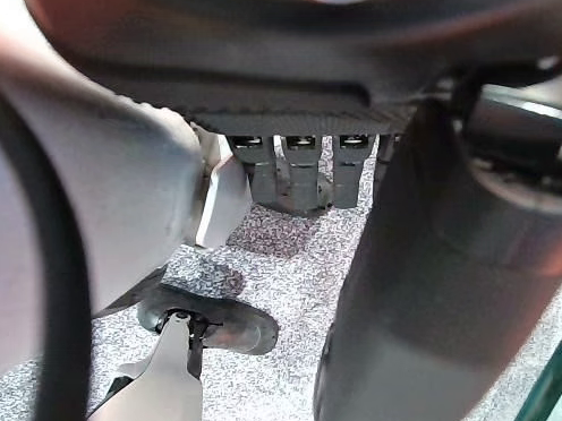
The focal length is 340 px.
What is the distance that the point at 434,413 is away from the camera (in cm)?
7.7

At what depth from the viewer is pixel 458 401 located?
7.1cm

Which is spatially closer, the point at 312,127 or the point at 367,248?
the point at 367,248

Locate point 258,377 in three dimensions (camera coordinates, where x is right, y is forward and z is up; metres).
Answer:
(-0.033, 0.534, -0.262)

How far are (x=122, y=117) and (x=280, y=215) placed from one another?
398 millimetres

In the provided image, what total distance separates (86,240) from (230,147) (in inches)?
2.57

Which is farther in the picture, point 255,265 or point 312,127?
point 255,265

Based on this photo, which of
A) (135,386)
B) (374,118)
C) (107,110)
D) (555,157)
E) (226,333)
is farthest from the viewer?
(226,333)

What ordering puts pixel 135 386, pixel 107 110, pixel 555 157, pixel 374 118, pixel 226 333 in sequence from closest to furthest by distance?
pixel 555 157, pixel 374 118, pixel 107 110, pixel 135 386, pixel 226 333

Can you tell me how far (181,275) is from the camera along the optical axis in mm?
506

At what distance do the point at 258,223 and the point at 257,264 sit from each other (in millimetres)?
61

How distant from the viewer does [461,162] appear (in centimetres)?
5.0

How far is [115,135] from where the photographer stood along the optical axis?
9.7 centimetres

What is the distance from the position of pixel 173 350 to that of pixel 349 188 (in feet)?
0.997

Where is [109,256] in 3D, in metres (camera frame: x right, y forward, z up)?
(-0.049, 0.104, -0.013)

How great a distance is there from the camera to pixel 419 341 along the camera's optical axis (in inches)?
2.50

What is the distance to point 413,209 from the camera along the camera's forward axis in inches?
2.25

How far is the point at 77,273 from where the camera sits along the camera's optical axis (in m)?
0.090

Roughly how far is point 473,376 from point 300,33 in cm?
7.1

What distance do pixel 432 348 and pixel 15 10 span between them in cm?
11.2

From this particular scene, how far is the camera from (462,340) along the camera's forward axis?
0.061 m

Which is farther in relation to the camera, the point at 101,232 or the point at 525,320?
the point at 101,232

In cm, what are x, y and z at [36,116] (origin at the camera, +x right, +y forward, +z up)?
(-4.8, 7.5, 1.9)
